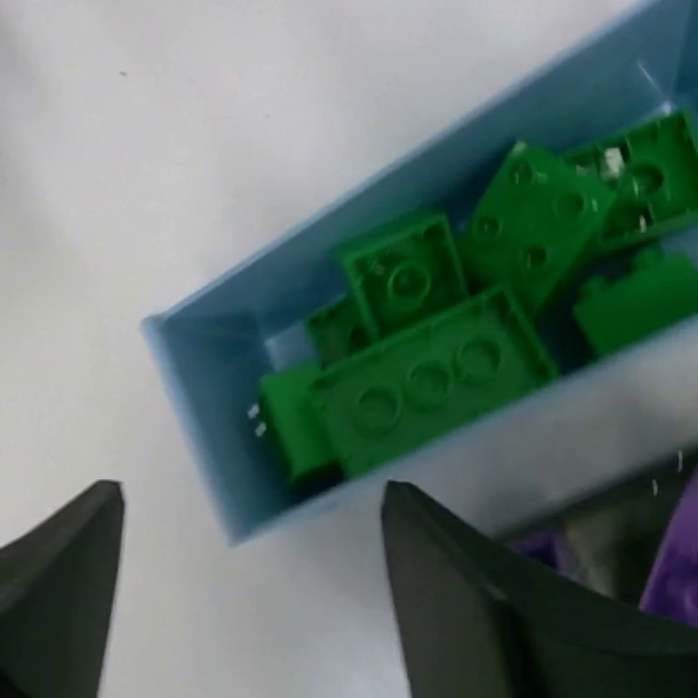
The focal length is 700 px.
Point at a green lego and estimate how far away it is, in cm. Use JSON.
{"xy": [469, 360], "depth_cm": 19.7}
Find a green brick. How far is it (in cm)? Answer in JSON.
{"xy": [658, 171], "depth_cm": 19.6}
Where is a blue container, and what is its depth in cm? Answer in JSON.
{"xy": [684, 51], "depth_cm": 17.9}
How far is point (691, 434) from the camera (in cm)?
21.4
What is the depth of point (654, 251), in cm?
19.3
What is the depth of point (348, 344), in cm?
22.7
